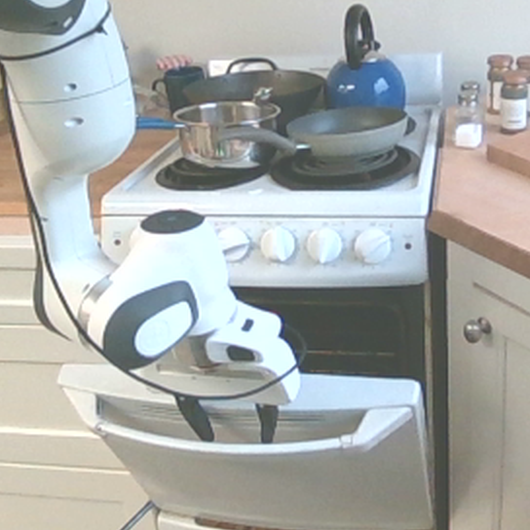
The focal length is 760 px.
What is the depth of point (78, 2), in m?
0.577
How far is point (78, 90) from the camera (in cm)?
65.0
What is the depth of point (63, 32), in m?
0.595
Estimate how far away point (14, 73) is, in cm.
65.1
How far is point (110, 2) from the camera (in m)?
0.669
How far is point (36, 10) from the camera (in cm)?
53.8
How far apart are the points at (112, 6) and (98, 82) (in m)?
0.071
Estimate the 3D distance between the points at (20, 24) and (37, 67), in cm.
10.0
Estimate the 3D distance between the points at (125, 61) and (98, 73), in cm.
3.4
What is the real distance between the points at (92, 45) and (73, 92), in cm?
4.3
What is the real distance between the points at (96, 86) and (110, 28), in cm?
5.3
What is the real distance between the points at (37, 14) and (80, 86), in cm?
11.4
